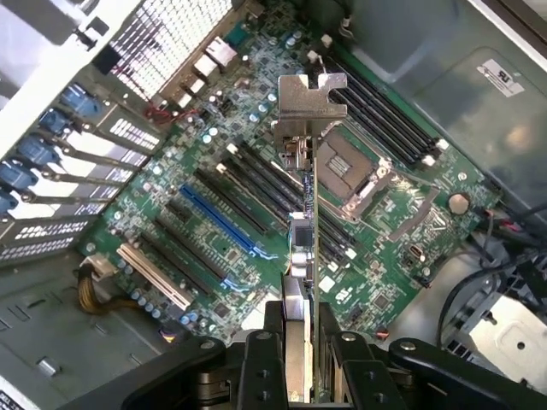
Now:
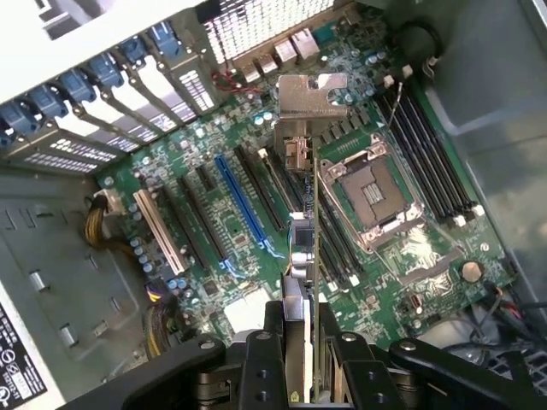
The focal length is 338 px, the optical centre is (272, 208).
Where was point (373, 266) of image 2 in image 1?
[365, 234]
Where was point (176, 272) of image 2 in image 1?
[184, 308]
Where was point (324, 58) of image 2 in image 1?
[245, 58]
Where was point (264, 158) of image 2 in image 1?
[224, 172]
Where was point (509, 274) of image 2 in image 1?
[495, 193]
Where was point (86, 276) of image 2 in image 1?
[97, 344]
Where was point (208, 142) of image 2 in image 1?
[168, 176]
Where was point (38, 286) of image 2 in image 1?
[49, 372]
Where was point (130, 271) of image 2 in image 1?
[141, 323]
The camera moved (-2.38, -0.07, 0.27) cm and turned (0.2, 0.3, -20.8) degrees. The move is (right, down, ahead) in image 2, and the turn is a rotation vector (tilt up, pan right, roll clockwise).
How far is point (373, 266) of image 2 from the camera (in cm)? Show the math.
In image 1: (365, 234)
Lens distortion: small
Without the rotation = (365, 234) rotated by (-0.2, -0.3, 20.8) degrees = (348, 266)
Disparity in x = 348 − 373 = -25 px
Pixels from centre = 348 − 272 = 76 px
Depth = (focal length × move right − pixels from centre × move ahead) ÷ disparity = (338 × (-2.38) − 76 × 0.27) ÷ (-25) = (-804.44 − 20.52) ÷ (-25) = -824.96 ÷ (-25) = 33.0 cm
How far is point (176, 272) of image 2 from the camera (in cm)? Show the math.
In image 1: (184, 308)
Lens distortion: small
Without the rotation = (184, 308) rotated by (-0.2, -0.3, 20.8) degrees = (152, 271)
Disparity in x = 152 − 176 = -24 px
Pixels from centre = 152 − 272 = -120 px
Depth = (focal length × move right − pixels from centre × move ahead) ÷ disparity = (338 × (-2.38) − (-120) × 0.27) ÷ (-24) = (-804.44 − (-32.4)) ÷ (-24) = -772.04 ÷ (-24) = 32.2 cm
